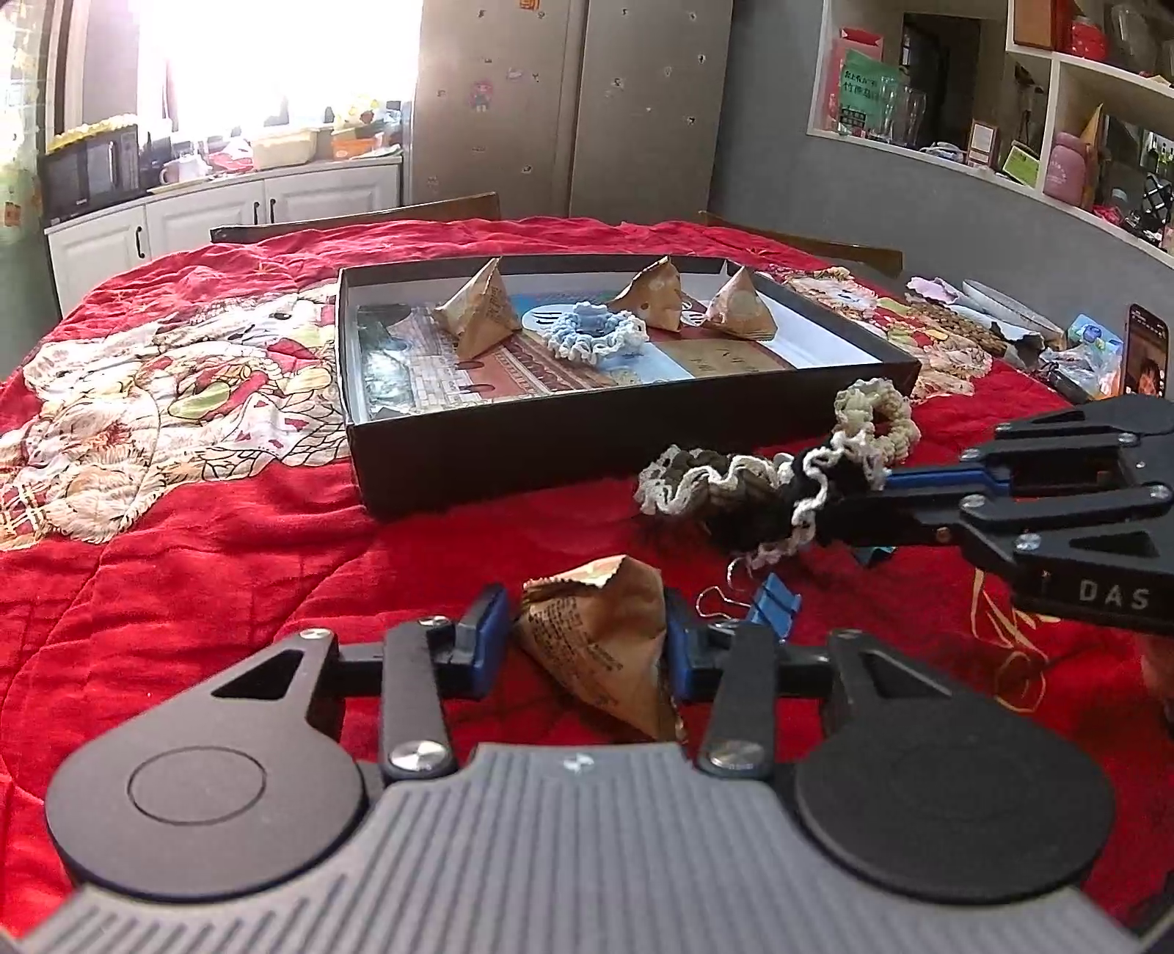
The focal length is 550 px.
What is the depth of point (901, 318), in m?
0.506
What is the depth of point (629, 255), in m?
0.410
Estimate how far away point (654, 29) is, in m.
1.176
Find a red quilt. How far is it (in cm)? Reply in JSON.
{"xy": [181, 514], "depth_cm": 17.9}
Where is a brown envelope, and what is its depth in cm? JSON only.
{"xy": [654, 296], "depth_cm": 35.3}
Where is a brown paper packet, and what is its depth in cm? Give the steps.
Position in the image: (478, 316)
Endpoints: (447, 331), (507, 293)
Size in pixels = √((507 - 447)² + (331 - 293)²) = 71 px
Actual size ≈ 4.1 cm
Distance = focal length × actual size / size in pixels = 550 × 4.1 / 71 = 31.8 cm
